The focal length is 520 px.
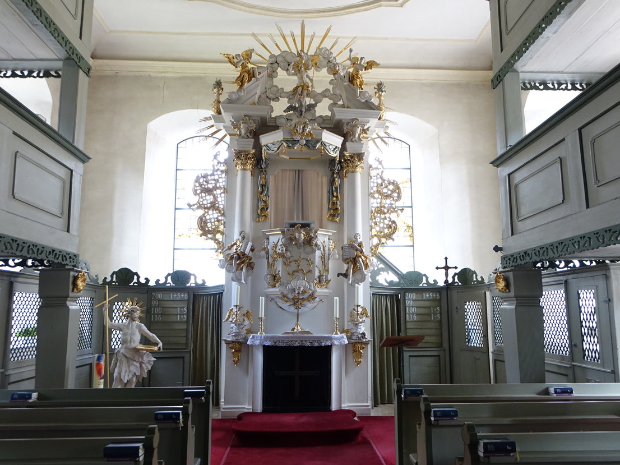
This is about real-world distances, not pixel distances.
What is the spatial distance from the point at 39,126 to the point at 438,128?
8.46 metres

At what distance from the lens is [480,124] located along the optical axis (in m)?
11.3

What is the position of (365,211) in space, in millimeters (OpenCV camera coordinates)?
(945, -352, 8777)

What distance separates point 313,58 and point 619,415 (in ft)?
20.4

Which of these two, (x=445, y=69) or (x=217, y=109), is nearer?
(x=217, y=109)

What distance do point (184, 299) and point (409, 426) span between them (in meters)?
5.78

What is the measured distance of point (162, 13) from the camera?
394 inches

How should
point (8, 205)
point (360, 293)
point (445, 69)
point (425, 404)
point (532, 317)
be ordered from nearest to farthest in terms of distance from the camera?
point (425, 404) < point (8, 205) < point (532, 317) < point (360, 293) < point (445, 69)

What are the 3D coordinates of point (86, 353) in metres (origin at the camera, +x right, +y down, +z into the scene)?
(-3.65, 1.97, 8.53)

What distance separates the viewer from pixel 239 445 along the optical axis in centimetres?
624

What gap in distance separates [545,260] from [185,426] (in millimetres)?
3616

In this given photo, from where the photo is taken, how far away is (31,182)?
15.8 feet

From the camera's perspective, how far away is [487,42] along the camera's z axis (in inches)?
424

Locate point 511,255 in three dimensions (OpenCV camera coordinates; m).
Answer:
(2.17, 0.25, 5.55)

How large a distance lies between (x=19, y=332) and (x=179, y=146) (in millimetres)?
6167

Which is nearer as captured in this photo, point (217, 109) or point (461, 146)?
point (217, 109)

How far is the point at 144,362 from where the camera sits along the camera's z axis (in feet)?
24.8

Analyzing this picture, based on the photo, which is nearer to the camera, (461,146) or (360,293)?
(360,293)

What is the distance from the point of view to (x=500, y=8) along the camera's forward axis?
19.6ft

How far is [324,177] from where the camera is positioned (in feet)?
28.0

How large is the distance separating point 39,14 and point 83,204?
6017 millimetres

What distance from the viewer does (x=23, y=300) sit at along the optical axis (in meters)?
7.00

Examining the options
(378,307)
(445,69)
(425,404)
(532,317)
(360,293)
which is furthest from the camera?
(445,69)
